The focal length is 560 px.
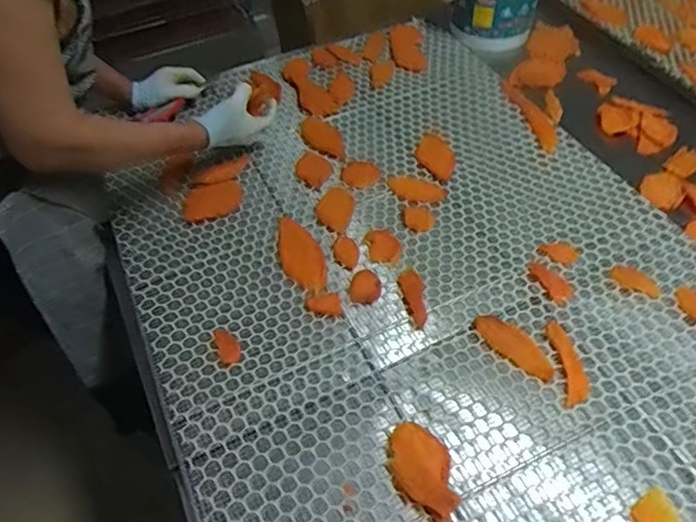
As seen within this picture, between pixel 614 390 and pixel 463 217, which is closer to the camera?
pixel 614 390

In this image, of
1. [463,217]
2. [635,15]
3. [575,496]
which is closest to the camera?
[575,496]

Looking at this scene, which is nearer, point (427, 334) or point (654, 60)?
point (427, 334)

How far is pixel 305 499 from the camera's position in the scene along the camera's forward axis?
615mm

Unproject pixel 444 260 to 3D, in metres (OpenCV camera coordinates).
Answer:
(0.145, -0.001, 0.838)

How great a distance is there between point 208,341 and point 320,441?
211mm

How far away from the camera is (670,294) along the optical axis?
770 millimetres

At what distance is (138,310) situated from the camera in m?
0.779

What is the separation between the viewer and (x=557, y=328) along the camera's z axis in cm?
74.5

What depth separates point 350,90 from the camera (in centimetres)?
111.8

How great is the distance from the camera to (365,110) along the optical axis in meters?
1.076

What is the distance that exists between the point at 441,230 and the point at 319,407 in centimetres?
34.5

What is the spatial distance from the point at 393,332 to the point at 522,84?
61.9 centimetres

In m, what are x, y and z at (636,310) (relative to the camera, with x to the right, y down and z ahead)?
(0.397, 0.069, 0.760)

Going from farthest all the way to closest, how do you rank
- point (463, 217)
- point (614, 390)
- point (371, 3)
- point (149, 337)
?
point (371, 3) → point (463, 217) → point (149, 337) → point (614, 390)

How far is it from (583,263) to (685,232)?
0.568ft

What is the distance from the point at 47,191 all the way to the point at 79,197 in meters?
0.061

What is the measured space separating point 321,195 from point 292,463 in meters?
0.454

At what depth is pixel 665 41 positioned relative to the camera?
112.3cm

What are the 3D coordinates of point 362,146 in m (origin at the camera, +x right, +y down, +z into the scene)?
(0.026, -0.204, 1.014)

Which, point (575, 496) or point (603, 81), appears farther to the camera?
point (603, 81)

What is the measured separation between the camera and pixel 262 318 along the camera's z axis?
780 millimetres

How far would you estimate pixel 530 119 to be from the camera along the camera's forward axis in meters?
1.030
